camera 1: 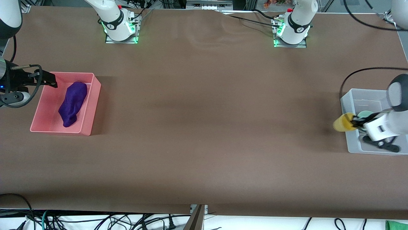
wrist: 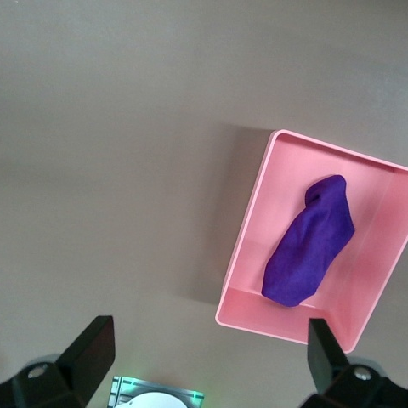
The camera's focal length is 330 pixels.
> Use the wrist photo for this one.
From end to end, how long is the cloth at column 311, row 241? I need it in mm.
242
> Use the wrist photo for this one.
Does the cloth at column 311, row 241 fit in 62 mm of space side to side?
no
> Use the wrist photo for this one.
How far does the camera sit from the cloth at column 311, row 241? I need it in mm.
561
